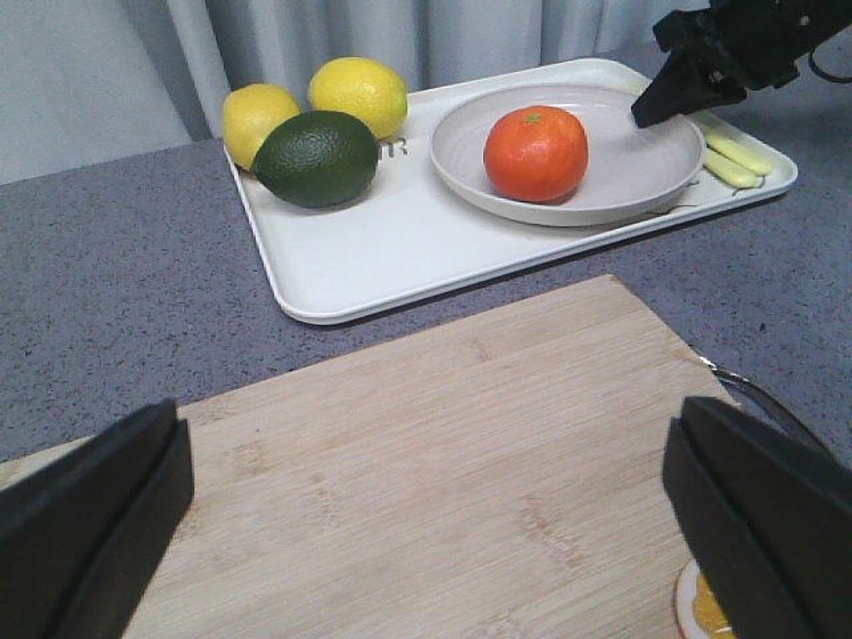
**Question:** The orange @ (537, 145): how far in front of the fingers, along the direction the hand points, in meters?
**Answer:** 0.341 meters

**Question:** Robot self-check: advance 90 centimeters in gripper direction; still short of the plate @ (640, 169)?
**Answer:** no

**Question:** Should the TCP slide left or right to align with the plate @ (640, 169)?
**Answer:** right

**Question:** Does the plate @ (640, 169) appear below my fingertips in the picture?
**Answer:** no

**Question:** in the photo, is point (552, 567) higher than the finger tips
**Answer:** no

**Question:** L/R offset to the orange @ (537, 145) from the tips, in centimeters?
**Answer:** right by 7.8 centimeters

